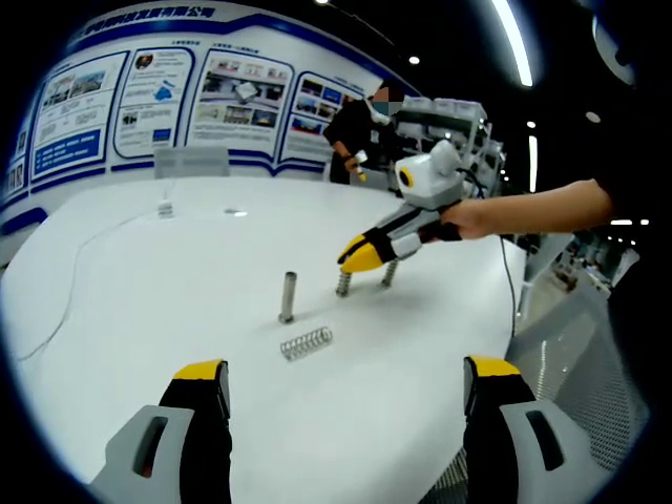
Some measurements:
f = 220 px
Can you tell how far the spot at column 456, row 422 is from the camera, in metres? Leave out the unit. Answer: 0.14
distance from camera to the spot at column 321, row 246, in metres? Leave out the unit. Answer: 0.43
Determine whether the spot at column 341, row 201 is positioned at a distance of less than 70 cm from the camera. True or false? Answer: False
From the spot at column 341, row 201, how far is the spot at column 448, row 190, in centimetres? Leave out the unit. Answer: 68
